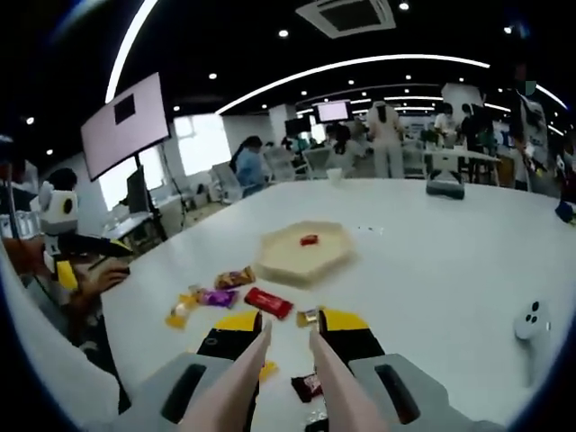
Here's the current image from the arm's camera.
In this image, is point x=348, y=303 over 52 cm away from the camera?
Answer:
No.
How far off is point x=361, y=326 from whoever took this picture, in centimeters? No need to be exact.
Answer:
The estimated depth of point x=361, y=326 from the camera is 8 cm.
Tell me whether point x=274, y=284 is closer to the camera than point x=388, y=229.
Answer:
Yes.
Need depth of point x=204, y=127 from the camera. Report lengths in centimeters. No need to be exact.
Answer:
From the viewpoint of this photo, point x=204, y=127 is 462 cm away.
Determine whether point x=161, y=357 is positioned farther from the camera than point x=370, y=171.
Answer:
No.
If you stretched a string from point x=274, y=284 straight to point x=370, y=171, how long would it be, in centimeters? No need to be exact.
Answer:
Point x=274, y=284 and point x=370, y=171 sit about 248 cm from each other.
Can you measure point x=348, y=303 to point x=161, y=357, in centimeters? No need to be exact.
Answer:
Taking depth into account, point x=348, y=303 and point x=161, y=357 are 31 cm apart.
